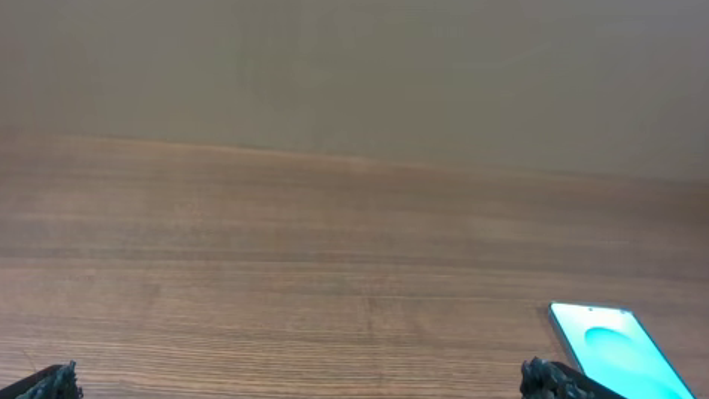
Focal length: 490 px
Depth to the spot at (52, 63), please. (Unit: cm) ~54.4 cm
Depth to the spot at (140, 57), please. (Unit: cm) ~55.3 cm
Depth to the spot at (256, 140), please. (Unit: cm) ~61.8 cm
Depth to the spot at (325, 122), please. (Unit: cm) ~61.7 cm
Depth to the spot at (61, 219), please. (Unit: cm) ~42.2 cm
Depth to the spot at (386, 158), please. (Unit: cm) ~64.9 cm
